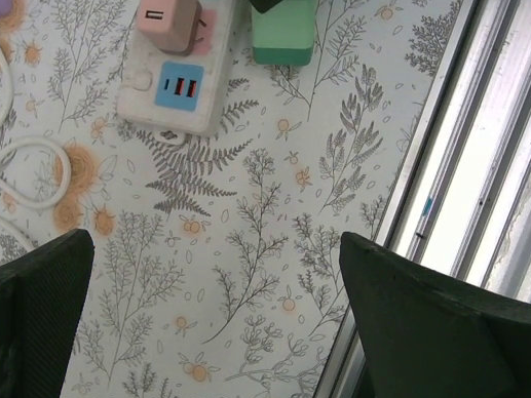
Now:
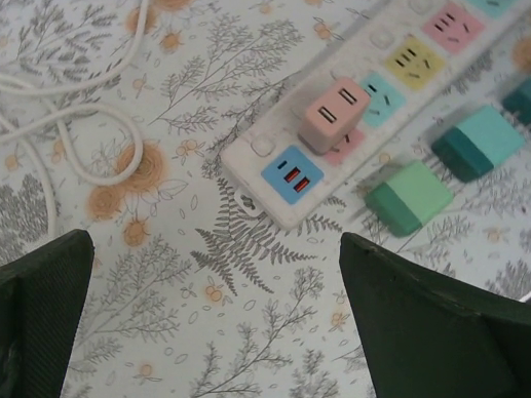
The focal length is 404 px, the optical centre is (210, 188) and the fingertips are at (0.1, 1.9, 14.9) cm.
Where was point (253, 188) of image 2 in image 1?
[155, 119]
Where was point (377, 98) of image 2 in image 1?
out of view
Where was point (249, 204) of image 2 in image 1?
[172, 136]
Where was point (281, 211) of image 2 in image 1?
[190, 121]
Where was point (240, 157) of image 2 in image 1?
[131, 102]
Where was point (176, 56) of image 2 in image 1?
[43, 62]
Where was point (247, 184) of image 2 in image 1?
[149, 120]
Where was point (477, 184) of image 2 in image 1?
out of view
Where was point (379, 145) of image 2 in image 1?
[232, 9]
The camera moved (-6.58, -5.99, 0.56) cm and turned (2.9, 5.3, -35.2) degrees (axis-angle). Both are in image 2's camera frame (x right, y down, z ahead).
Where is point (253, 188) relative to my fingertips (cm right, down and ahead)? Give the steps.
Match in image 1: (155, 119)
Lens distortion: small
Corrected for the turn = (155, 119) rotated by (-2.9, -5.3, 35.2) degrees = (164, 108)
Parallax in x = 164 - 253 = -89 px
Pixels from centre = 164 - 210 = -46 px
Depth = (focal length · move right - pixels from centre · move ahead) / parallax = (404 · (-6.58) - (-46) · 0.56) / (-89) = (-2658.32 - (-25.76)) / (-89) = -2632.56 / (-89) = 29.6 cm
Right of the camera = (x - centre x) · depth / focal length = (253 - 210) · 29.6 / 404 = 3.2 cm
Down from the camera = (y - centre y) · depth / focal length = (188 - 188) · 29.6 / 404 = 0.0 cm
From the fingertips = (right, down, depth) - fingertips = (3.2, 0.0, 29.6) - (0.1, 1.9, 14.9) = (3.1, -1.9, 14.7) cm
Between the fingers? no
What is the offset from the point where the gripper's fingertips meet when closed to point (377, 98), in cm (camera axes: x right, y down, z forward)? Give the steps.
Match in image 1: out of view, so can't triangulate
Estimated depth ≈ 30.0 cm
Right of the camera = (x - centre x) · depth / focal length = (377 - 210) · 30.0 / 404 = 12.4 cm
Down from the camera = (y - centre y) · depth / focal length = (98 - 188) · 30.0 / 404 = -6.7 cm
From the fingertips = (right, down, depth) - fingertips = (12.4, -6.7, 30.0) - (0.1, 1.9, 14.9) = (12.3, -8.6, 15.1) cm
Between the fingers? no
